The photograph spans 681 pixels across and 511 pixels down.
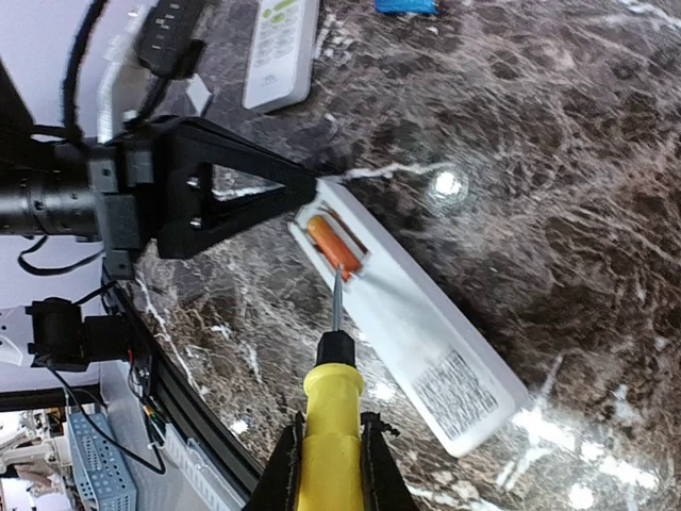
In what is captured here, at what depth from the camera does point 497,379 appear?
123 mm

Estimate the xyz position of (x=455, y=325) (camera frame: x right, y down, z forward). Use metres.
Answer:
(0.050, 0.027, 0.138)

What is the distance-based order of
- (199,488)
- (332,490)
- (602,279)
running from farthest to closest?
(199,488), (602,279), (332,490)

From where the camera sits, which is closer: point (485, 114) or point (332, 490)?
point (332, 490)

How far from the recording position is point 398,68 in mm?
180

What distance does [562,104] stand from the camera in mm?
124

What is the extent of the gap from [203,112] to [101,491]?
0.611 metres

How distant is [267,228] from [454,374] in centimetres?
16.1

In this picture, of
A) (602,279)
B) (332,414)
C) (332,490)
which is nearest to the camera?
(332,490)

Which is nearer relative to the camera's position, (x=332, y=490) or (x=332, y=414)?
(x=332, y=490)

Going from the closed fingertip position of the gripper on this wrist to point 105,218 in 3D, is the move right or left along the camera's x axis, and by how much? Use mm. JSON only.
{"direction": "left", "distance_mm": 98}

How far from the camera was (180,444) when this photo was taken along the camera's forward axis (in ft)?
1.121

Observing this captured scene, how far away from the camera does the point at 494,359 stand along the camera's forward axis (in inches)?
5.07

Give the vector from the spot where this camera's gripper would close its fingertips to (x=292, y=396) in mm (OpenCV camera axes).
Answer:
(-26, 41, 135)

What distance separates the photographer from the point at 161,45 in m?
0.133

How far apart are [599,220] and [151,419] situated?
1.620ft

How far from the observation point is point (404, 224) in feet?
0.580

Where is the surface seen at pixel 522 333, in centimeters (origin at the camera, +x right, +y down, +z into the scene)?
(8.0, 3.2, 13.6)

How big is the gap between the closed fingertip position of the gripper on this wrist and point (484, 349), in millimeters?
73

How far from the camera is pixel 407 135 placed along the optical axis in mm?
177

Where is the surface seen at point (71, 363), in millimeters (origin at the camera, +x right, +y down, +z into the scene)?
(-307, 127, 345)

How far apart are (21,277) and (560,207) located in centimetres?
72.4

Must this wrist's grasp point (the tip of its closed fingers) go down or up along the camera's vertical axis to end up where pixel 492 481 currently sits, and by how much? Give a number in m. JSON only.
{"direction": "down", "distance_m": 0.054}

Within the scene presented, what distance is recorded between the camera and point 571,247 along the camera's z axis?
0.123 metres

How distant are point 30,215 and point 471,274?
0.744ft

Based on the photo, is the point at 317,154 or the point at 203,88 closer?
the point at 317,154

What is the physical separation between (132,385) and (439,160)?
18.07 inches
